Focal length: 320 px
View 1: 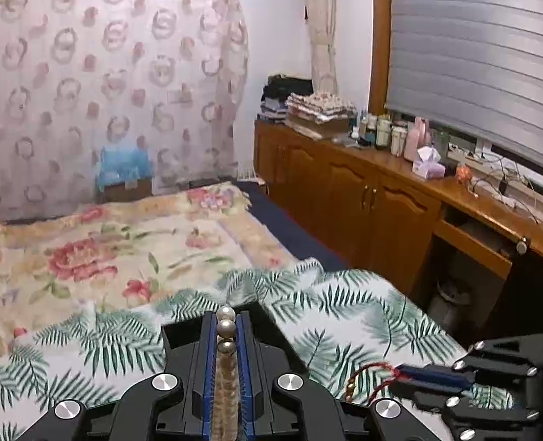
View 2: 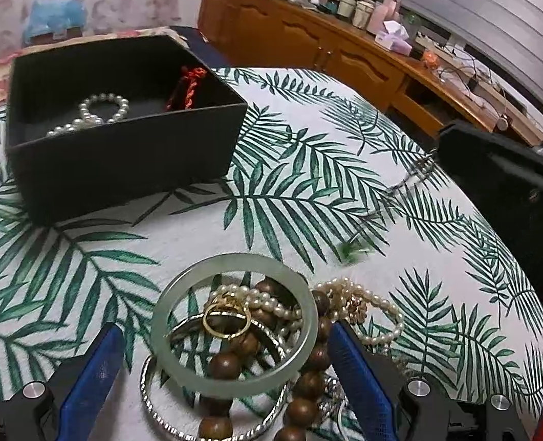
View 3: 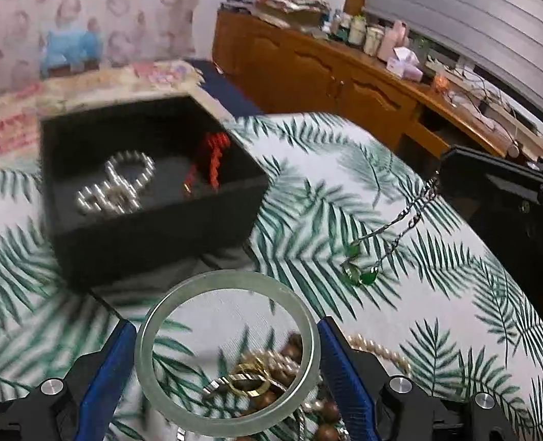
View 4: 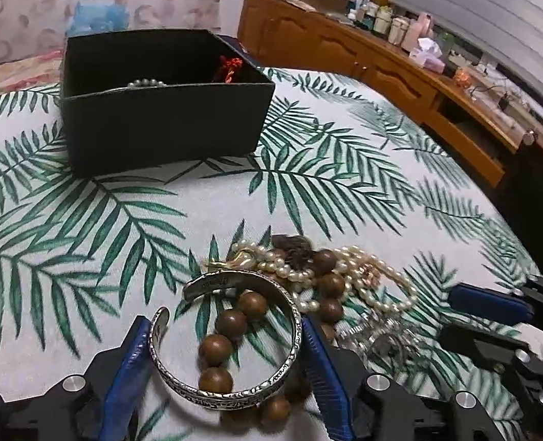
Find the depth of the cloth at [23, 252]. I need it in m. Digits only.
0.12
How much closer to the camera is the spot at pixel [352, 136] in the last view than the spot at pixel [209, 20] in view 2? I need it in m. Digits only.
1.52
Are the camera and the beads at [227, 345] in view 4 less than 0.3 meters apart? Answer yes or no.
yes
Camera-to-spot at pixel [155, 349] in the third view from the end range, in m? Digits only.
0.11
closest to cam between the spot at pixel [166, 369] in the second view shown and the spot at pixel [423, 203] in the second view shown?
spot at pixel [166, 369] in the second view shown
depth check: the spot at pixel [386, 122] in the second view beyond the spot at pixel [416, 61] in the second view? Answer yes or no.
no
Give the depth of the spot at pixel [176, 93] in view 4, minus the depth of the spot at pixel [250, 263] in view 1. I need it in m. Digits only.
-0.91
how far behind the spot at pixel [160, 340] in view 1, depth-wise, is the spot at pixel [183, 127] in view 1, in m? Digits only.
1.65
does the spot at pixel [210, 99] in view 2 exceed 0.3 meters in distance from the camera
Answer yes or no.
no
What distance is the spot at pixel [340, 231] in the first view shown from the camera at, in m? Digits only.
1.80
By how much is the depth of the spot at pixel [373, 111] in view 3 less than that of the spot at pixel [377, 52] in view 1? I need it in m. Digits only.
0.47
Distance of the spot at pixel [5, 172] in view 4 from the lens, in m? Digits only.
0.15
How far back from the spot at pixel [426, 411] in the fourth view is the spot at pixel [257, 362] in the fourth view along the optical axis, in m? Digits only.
0.06
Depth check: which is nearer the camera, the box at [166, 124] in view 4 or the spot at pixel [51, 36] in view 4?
box at [166, 124] in view 4
